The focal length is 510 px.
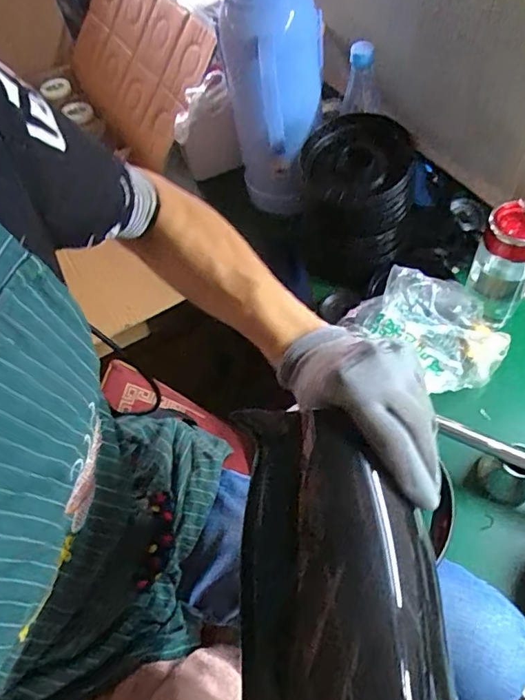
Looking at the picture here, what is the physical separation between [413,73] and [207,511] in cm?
75.0

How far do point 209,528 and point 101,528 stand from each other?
118 mm

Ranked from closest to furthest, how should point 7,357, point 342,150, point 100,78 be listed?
1. point 7,357
2. point 342,150
3. point 100,78

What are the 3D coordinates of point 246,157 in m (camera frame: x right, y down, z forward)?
(-0.023, -0.298, 0.786)

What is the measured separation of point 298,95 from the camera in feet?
2.164

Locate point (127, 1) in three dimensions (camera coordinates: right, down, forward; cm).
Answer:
(-23.7, -61.2, 89.7)

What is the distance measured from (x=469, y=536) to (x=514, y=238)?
0.321m

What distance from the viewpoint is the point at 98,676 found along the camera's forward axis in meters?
0.445

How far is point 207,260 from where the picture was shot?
409 millimetres

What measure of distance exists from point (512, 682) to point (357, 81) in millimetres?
685

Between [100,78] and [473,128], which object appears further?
[100,78]

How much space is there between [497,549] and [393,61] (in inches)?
28.89

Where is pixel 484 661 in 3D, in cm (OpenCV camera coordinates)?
(16.7, 23.4, 37.9)

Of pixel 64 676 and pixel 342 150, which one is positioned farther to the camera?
pixel 342 150

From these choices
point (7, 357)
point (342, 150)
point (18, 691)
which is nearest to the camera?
point (7, 357)

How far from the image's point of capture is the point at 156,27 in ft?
2.749

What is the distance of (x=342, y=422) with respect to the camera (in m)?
0.311

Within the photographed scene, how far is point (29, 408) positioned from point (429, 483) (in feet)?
0.752

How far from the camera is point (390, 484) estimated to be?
30.1 cm

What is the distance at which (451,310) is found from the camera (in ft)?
2.018

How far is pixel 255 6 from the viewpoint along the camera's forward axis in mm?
609

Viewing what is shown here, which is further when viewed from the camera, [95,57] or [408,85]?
[95,57]

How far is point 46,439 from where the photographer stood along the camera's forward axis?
0.963 feet
